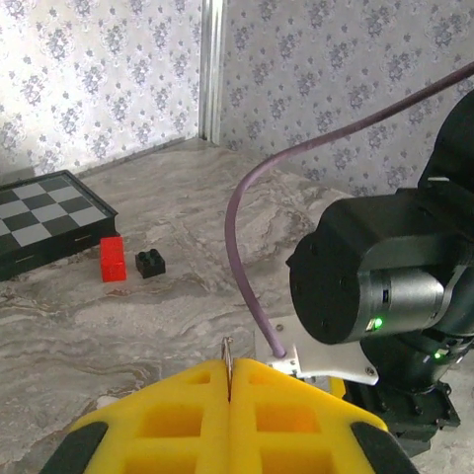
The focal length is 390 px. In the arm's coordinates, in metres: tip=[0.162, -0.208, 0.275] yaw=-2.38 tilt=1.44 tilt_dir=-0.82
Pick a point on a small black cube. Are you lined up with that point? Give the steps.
Small black cube: at (150, 262)
Where the gripper would land if lowered vertically: below the picture
Gap right in the picture ~ -0.085 m
Gap up in the picture ~ 0.352 m
Picture right, in the arm's axes = (cos(yaw), sin(yaw)) = (cos(-2.38), sin(-2.38)) = (-0.724, -0.690)
Picture up, in the arm's axes = (-sin(yaw), cos(yaw)) = (0.690, -0.724)
Move = gap right * picture right + gap up * picture up = -0.085 * (-0.724, -0.690) + 0.352 * (0.690, -0.724) = (0.304, -0.196) m
New position = tip + move = (0.162, -0.208) + (0.304, -0.196) = (0.466, -0.404) m
Distance to move = sqrt(0.304**2 + (-0.196)**2) = 0.362 m
Lined up (within 0.02 m)? 0.362 >= 0.02, so no
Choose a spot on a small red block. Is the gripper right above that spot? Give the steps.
Small red block: at (113, 259)
Where the gripper would land if lowered vertically: below the picture
Gap right in the picture ~ -0.132 m
Gap up in the picture ~ 0.340 m
Picture right, in the arm's axes = (cos(yaw), sin(yaw)) = (cos(-2.38), sin(-2.38)) = (-0.724, -0.690)
Picture up, in the arm's axes = (-sin(yaw), cos(yaw)) = (0.690, -0.724)
Move = gap right * picture right + gap up * picture up = -0.132 * (-0.724, -0.690) + 0.340 * (0.690, -0.724) = (0.330, -0.155) m
New position = tip + move = (0.162, -0.208) + (0.330, -0.155) = (0.492, -0.363) m
Distance to move = sqrt(0.330**2 + (-0.155)**2) = 0.365 m
Lined up (within 0.02 m)? 0.365 >= 0.02, so no
